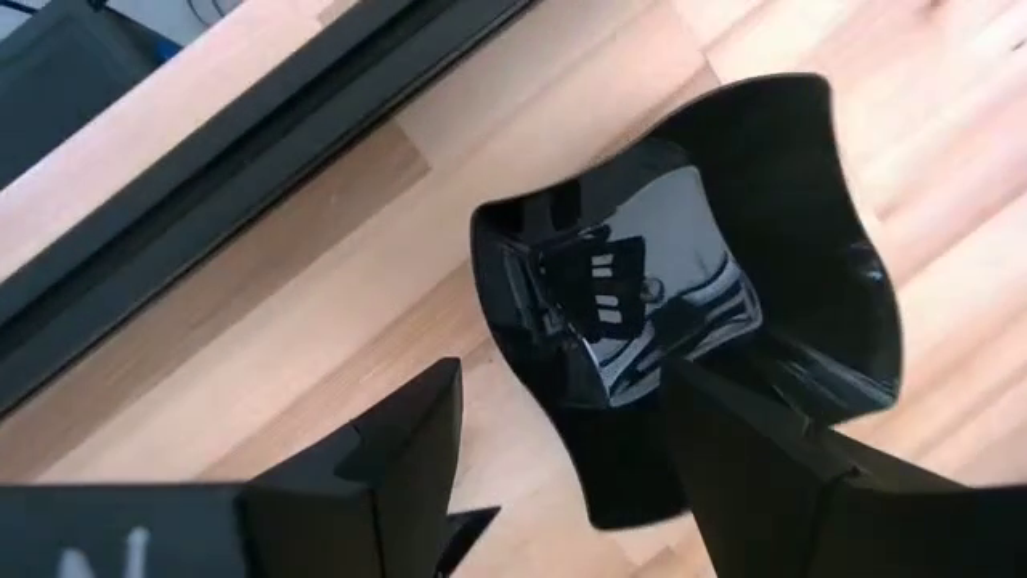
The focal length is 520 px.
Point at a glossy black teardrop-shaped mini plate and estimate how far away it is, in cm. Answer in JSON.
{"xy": [694, 254], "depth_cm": 11.1}
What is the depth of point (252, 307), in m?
0.132
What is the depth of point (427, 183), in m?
0.132
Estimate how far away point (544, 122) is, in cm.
13.3
